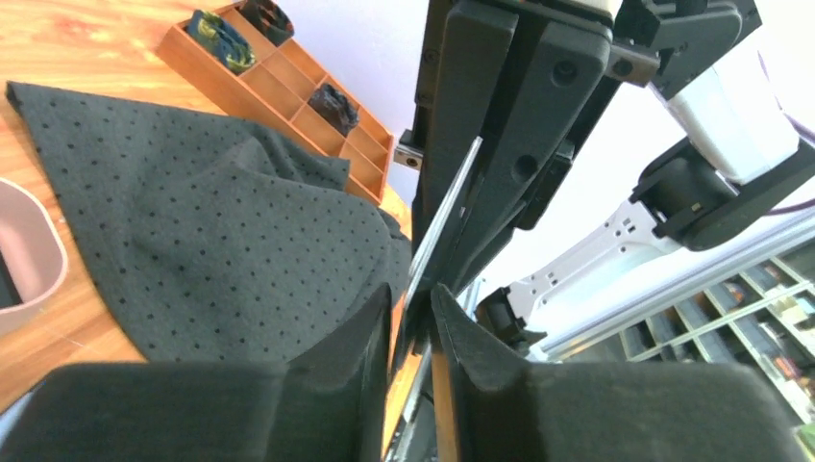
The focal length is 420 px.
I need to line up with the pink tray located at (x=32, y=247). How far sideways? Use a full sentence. For the fingers to line up with the pink tray located at (x=32, y=247), the hand should shift 261 mm to the left.
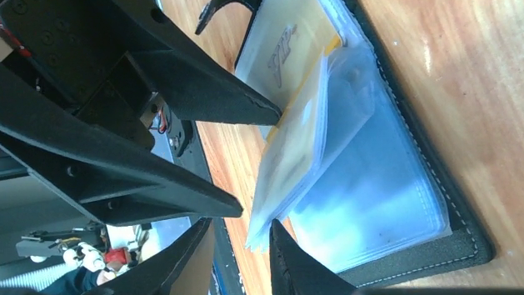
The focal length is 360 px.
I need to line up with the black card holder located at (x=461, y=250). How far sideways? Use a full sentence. For the fingers to line up with the black card holder located at (x=461, y=250), the hand should shift 72 mm to the right.
